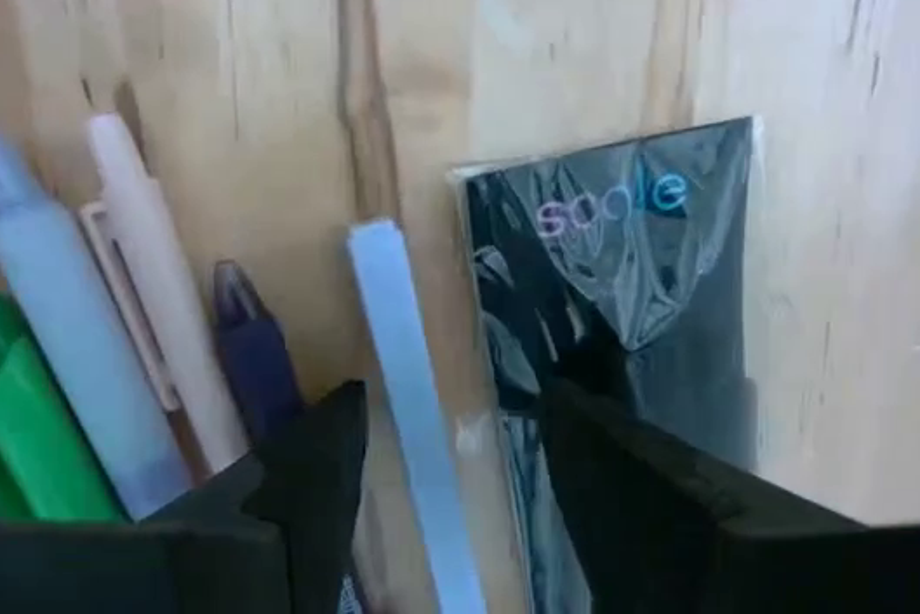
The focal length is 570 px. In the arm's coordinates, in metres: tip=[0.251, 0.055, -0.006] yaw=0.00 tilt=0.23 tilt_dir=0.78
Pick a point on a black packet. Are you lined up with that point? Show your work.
Black packet: at (623, 265)
Where the gripper would land: (451, 396)
Gap right in the picture ~ 0.033 m
Gap up in the picture ~ 0.025 m
Picture right, in the arm's axes = (cos(yaw), sin(yaw)) = (cos(0.00), sin(0.00)) = (1.000, 0.000)
Picture up, in the arm's axes = (-sin(yaw), cos(yaw)) = (0.000, 1.000)
Move = gap right * picture right + gap up * picture up = 0.033 * (1.000, 0.000) + 0.025 * (0.000, 1.000) = (0.033, 0.025) m
Goal = tip + move = (0.251, 0.055) + (0.033, 0.025) = (0.284, 0.080) m
Distance to move = sqrt(0.033**2 + 0.025**2) = 0.041 m
Lined up (within 0.02 m)? 0.041 >= 0.02, so no
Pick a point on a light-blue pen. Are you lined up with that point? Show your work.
Light-blue pen: at (400, 380)
Where the gripper would land: (451, 396)
Gap right in the picture ~ -0.010 m
Gap up in the picture ~ 0.005 m
Picture right, in the arm's axes = (cos(yaw), sin(yaw)) = (cos(0.00), sin(0.00)) = (1.000, 0.000)
Picture up, in the arm's axes = (-sin(yaw), cos(yaw)) = (0.000, 1.000)
Move = gap right * picture right + gap up * picture up = -0.010 * (1.000, 0.000) + 0.005 * (0.000, 1.000) = (-0.010, 0.005) m
Goal = tip + move = (0.251, 0.055) + (-0.010, 0.005) = (0.241, 0.060) m
Distance to move = sqrt((-0.010)**2 + 0.005**2) = 0.011 m
Lined up (within 0.02 m)? 0.011 < 0.02, so yes
